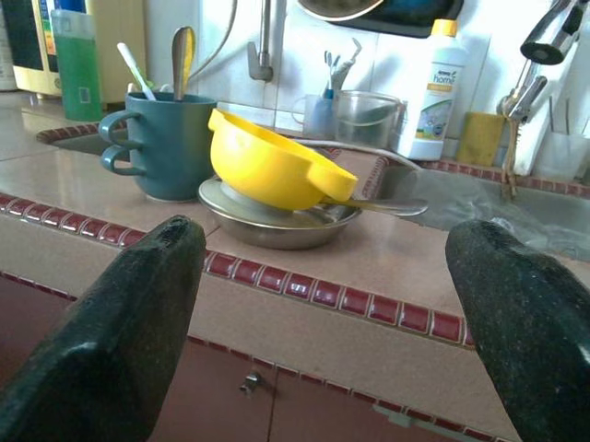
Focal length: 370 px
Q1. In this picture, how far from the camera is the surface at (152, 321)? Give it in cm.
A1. 6.6 cm.

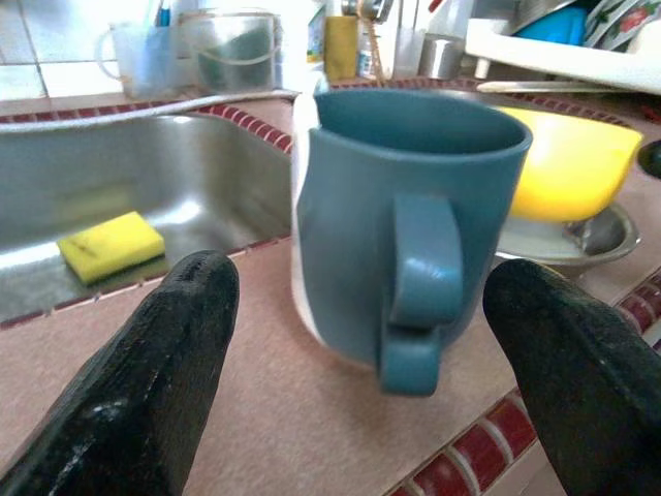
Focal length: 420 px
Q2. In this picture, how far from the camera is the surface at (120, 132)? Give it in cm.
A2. 45.7 cm.

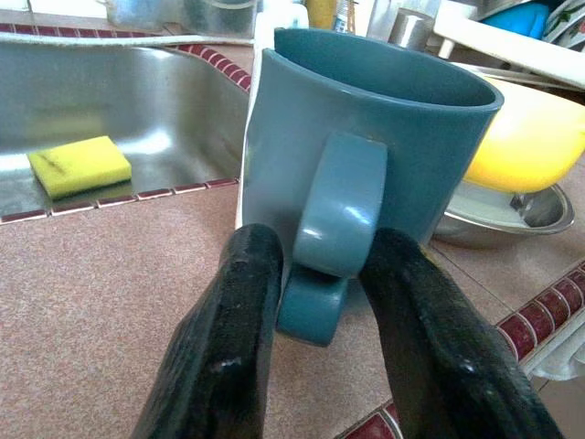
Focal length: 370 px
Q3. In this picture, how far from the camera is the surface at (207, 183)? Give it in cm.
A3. 22.0 cm.

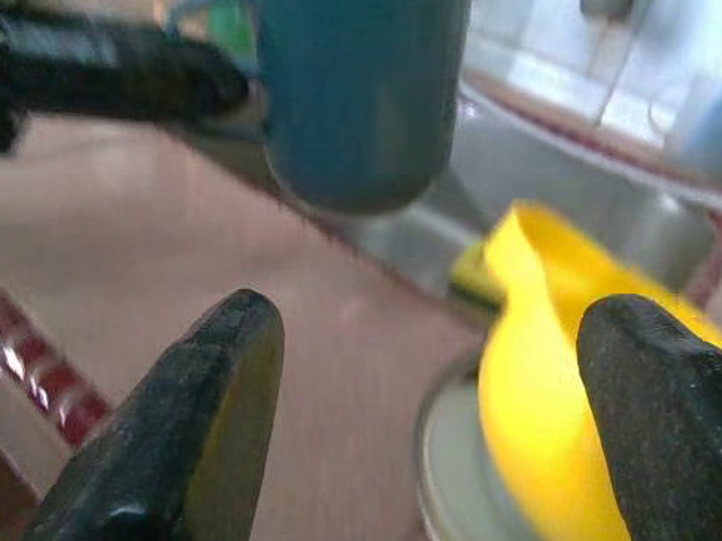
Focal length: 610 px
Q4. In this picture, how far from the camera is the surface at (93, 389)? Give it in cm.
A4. 22.6 cm.

